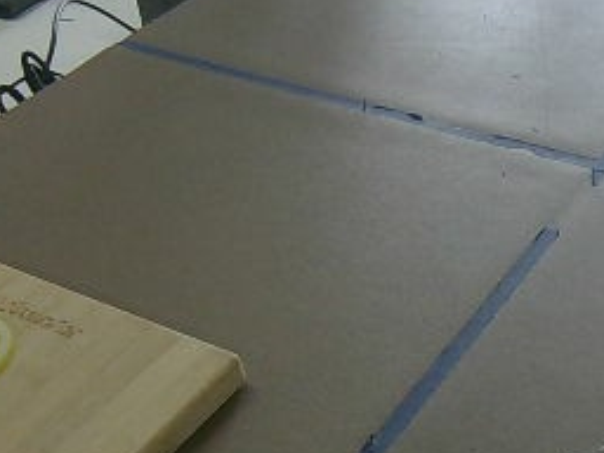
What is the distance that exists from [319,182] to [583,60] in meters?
0.224

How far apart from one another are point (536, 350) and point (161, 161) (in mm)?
301

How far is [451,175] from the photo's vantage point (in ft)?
2.223

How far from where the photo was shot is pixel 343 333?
57.0 centimetres

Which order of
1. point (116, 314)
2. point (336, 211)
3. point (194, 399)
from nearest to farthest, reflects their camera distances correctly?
point (194, 399), point (116, 314), point (336, 211)

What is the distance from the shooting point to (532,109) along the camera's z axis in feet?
2.388

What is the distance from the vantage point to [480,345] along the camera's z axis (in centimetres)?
54.9

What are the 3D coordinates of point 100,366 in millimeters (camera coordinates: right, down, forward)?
(-98, 69, 552)

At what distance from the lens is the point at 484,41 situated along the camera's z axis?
2.669ft

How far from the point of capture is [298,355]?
561mm

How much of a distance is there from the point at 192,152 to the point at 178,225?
0.268ft

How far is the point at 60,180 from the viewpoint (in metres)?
0.730

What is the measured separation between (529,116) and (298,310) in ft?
0.755

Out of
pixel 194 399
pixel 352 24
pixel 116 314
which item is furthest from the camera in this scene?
pixel 352 24

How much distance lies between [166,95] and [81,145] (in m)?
0.076

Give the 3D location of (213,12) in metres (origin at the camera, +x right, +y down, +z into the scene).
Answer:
(-0.067, -0.166, 0.909)

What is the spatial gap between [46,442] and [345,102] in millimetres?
346

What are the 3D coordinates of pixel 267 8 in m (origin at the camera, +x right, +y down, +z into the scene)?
(-0.025, -0.170, 0.906)

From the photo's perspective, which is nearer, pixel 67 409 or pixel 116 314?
pixel 67 409

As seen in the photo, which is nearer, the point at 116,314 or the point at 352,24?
the point at 116,314

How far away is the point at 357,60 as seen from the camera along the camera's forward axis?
813 millimetres

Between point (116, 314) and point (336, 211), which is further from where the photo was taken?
point (336, 211)

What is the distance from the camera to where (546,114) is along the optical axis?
72.0cm
